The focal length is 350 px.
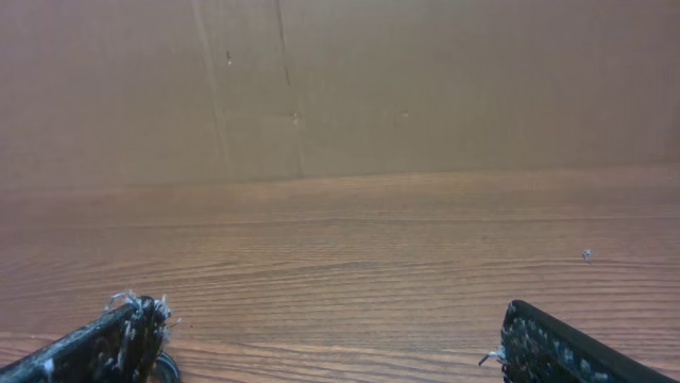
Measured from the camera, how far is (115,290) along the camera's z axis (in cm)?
40.7

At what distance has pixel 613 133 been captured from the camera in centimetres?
53.6

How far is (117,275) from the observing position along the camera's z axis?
17.14 inches

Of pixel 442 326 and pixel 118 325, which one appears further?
pixel 442 326

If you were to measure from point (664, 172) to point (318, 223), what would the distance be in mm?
527

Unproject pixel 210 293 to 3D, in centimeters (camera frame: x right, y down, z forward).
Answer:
(-14.1, 11.6, 38.4)

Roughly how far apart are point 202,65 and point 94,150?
307 mm

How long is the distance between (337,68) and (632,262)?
45.7cm

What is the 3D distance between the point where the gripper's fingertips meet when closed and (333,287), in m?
0.28

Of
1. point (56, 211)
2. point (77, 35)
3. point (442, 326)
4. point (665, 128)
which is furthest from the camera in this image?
point (56, 211)

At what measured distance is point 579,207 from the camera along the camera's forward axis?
1.492 feet

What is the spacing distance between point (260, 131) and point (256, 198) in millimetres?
124

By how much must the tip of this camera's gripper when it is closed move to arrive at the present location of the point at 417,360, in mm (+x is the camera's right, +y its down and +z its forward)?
(66, 105, 187)

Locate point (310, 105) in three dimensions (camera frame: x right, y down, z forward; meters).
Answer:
(-0.045, -0.143, 0.590)

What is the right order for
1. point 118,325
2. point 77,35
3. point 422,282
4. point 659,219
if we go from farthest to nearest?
point 77,35, point 659,219, point 422,282, point 118,325

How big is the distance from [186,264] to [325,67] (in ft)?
1.19

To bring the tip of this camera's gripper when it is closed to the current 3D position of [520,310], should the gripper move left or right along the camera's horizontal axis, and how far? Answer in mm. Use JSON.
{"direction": "right", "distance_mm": 47}

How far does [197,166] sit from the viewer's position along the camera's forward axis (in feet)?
2.19

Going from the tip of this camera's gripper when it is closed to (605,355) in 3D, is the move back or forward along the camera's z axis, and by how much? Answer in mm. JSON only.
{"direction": "back", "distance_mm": 31}

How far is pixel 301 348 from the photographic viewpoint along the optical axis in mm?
305

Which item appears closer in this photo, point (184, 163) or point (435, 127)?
point (435, 127)

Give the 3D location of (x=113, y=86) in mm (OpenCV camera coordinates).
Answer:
(-409, -188, 624)

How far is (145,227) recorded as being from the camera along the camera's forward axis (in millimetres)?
543

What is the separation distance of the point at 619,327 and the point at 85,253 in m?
0.63

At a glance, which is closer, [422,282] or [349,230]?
[422,282]

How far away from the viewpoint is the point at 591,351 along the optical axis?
66 mm

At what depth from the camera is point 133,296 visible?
39.3 cm
